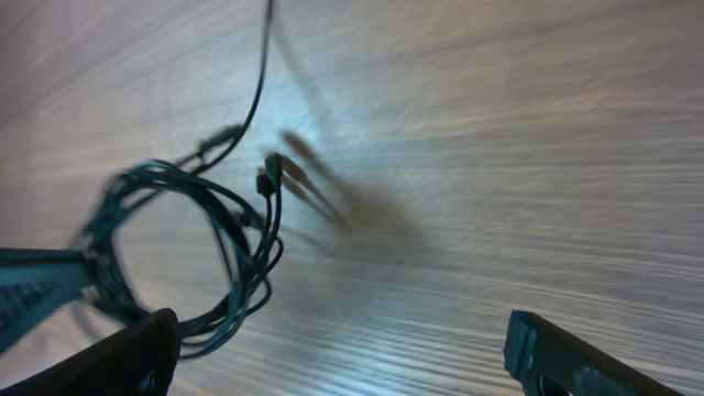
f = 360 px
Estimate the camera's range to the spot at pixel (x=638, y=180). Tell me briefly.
From the viewpoint of this photo, the spot at pixel (x=638, y=180) is 17.1cm away.
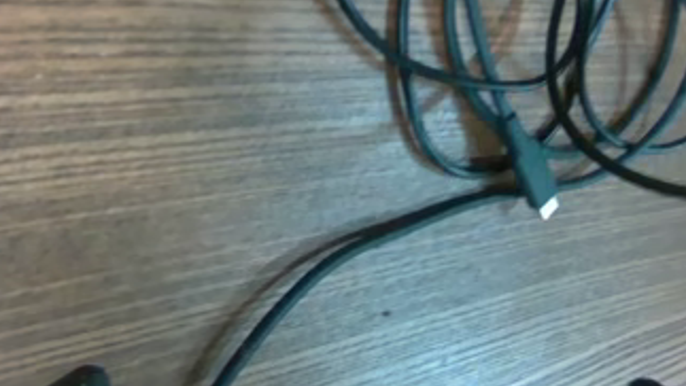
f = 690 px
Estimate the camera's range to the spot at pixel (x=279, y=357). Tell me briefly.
From the viewpoint of this photo, the spot at pixel (x=279, y=357) is 19.4cm away.
